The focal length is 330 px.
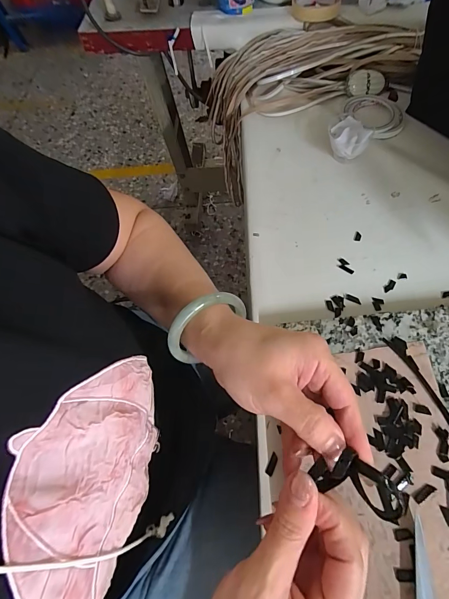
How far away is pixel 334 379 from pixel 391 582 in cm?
18.5

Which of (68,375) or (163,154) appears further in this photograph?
(163,154)

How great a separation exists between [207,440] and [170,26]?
0.708 metres

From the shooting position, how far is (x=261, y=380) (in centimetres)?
21.5

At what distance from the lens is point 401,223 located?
409 millimetres

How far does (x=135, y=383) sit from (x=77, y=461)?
52 millimetres

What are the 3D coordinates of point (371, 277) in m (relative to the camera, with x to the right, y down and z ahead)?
(0.184, -0.030, 0.388)

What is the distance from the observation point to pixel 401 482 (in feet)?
0.952

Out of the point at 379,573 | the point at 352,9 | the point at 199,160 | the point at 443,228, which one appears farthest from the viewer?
the point at 199,160

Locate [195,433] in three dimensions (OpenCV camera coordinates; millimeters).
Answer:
(-31, 164, 452)

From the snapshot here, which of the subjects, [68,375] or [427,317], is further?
[427,317]

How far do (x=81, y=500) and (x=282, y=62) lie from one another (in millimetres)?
617

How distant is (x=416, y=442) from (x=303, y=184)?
1.123 ft

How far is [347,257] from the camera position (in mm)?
402

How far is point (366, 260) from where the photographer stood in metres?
0.396

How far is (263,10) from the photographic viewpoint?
554 mm

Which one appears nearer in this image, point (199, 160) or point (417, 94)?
point (417, 94)

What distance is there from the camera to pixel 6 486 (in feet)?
0.650

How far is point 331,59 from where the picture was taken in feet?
1.590

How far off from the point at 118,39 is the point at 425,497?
82.4 centimetres

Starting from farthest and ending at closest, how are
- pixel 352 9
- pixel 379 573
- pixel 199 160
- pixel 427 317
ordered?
1. pixel 199 160
2. pixel 352 9
3. pixel 427 317
4. pixel 379 573

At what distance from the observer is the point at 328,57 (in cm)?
48.5

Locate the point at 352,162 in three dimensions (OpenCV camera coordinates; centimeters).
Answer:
(19.3, -20.6, 44.9)
